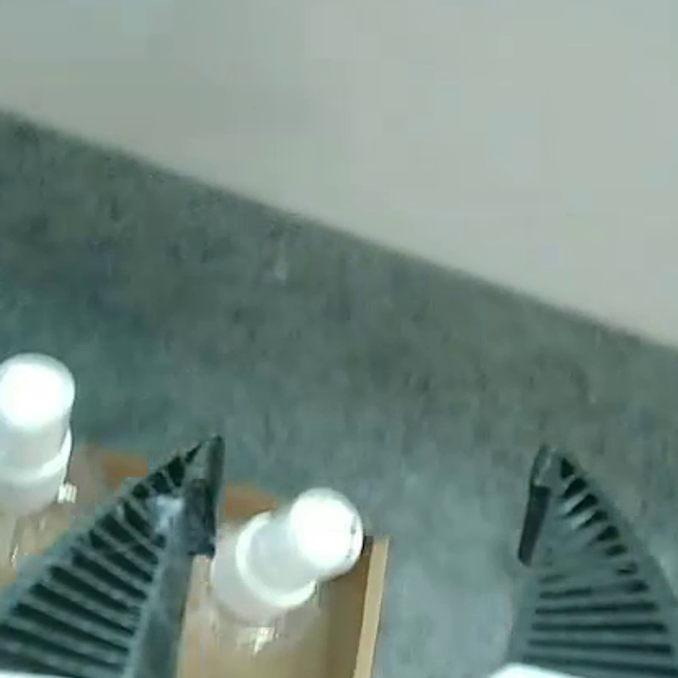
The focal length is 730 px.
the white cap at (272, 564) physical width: 0.9 inches
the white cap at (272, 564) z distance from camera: 6.6 inches
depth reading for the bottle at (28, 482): 7.0 inches
